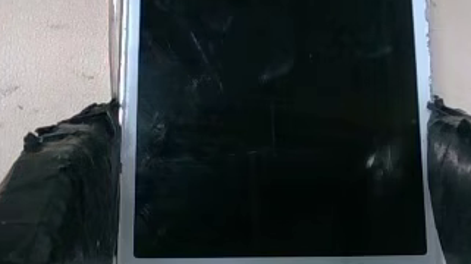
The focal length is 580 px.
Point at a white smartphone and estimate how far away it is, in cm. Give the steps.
Position in the image: (276, 229)
Edges: (119, 49), (426, 42)
Apparent size = sqrt((426 - 119)**2 + (49 - 42)**2) = 307 px
Physical size ~ 5.5 cm
Depth = focal length * physical size / apparent size = 580 * 5.5 / 307 = 10.4 cm
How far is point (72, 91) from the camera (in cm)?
10.9
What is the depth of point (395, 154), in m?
0.099
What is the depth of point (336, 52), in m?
0.102
